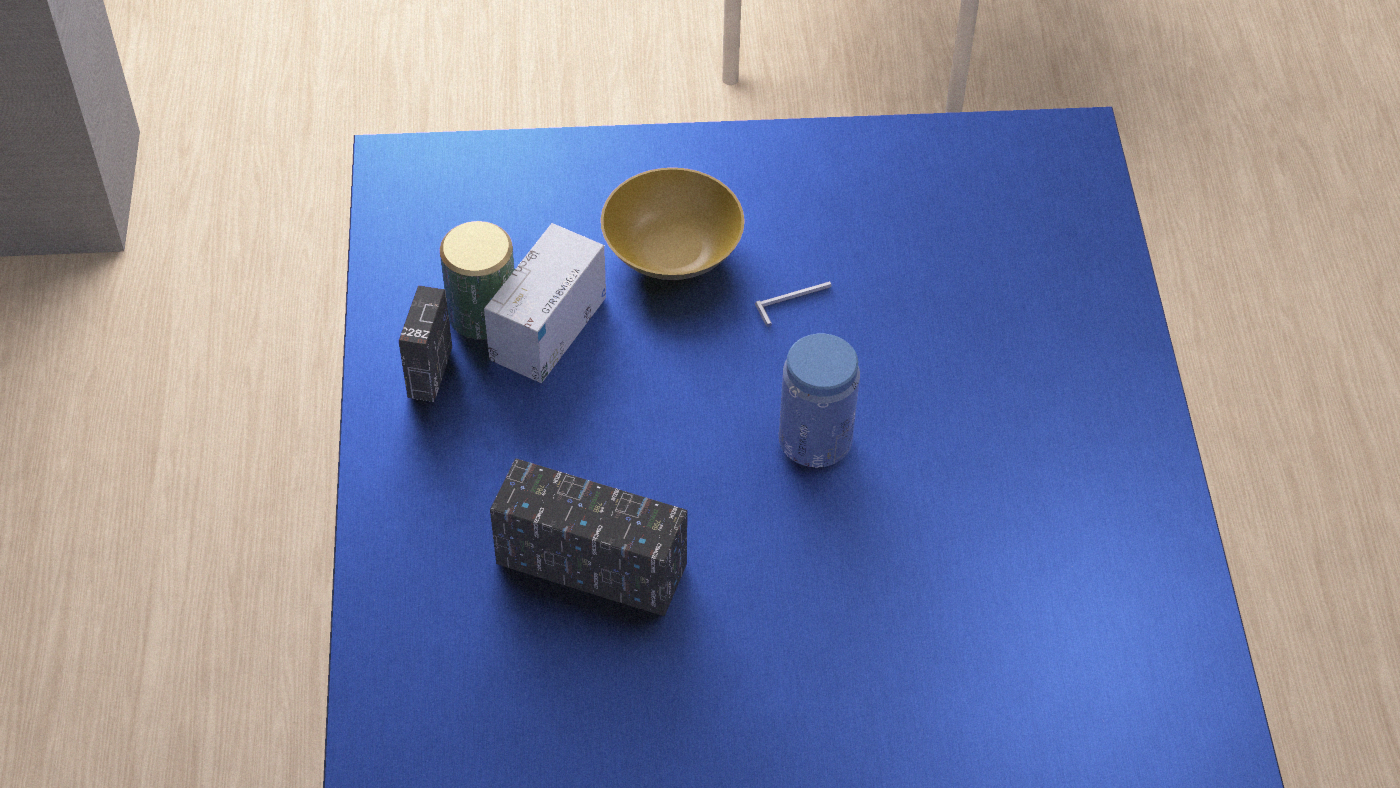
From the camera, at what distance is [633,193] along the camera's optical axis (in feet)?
7.61

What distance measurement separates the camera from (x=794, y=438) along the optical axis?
2.11 metres

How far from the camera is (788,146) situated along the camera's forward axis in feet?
7.90

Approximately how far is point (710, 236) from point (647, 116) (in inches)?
50.37

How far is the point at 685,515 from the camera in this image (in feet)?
6.53

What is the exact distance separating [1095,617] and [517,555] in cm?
55.4

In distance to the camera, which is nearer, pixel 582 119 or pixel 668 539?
pixel 668 539

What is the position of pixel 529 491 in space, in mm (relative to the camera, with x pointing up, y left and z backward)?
(-91, 160, -2002)

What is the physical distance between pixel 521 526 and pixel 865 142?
0.68 metres

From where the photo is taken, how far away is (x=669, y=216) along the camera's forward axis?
2334mm

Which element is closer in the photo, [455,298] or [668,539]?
[668,539]

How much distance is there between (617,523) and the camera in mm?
1982

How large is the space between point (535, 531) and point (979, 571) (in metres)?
0.43

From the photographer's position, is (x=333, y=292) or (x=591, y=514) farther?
(x=333, y=292)

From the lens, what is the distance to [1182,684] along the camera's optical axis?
1994mm

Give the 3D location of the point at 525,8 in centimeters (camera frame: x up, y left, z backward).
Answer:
(66.9, 30.3, -371.3)

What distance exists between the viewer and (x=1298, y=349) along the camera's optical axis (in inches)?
128.87
